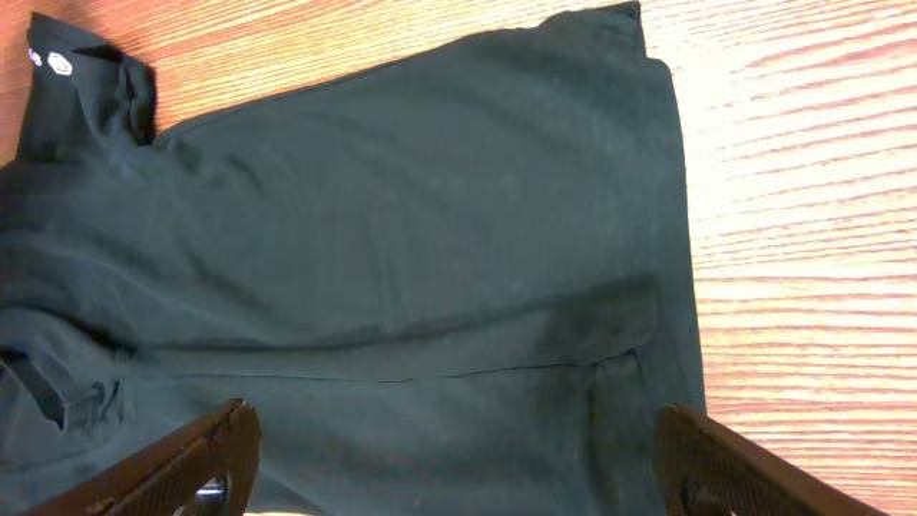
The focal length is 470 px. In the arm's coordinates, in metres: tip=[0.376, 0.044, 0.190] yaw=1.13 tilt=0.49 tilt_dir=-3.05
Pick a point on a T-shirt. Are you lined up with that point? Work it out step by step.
T-shirt: at (380, 255)
Spot straight below the gripper: (540, 311)
Error right in the image ≈ -0.108 m
Error up in the image ≈ 0.033 m
Image right, in the arm's axes = (cos(yaw), sin(yaw)) = (cos(1.13), sin(1.13)) = (0.427, 0.904)
Image up, in the arm's axes = (-sin(yaw), cos(yaw)) = (-0.904, 0.427)
Move = error right · image right + error up · image up = -0.108 · (0.427, 0.904) + 0.033 · (-0.904, 0.427) = (-0.076, -0.084) m
New position = tip + move = (0.376, 0.044) + (-0.076, -0.084) = (0.300, -0.040) m
Distance to move = √((-0.076)² + (-0.084)²) = 0.113 m
Lined up (within 0.02 m)? 0.113 ≥ 0.02, so no
